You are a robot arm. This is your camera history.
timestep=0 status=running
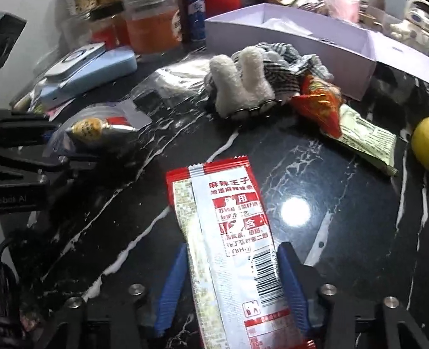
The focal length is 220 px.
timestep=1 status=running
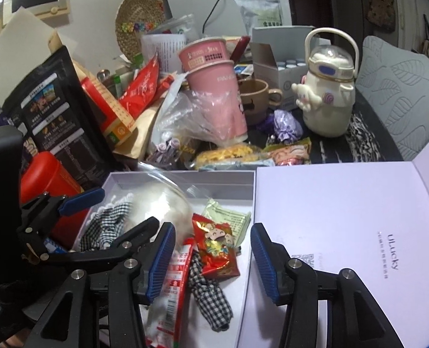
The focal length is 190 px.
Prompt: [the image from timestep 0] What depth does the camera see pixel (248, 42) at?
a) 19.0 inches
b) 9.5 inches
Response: b)

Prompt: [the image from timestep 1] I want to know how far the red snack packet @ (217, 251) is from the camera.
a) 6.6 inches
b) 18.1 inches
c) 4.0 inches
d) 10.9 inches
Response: a)

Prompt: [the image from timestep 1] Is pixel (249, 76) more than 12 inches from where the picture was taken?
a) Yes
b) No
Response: a)

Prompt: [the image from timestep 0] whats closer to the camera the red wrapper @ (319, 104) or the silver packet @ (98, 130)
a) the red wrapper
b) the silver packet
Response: b)

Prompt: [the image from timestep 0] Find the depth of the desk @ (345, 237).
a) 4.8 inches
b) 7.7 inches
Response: a)

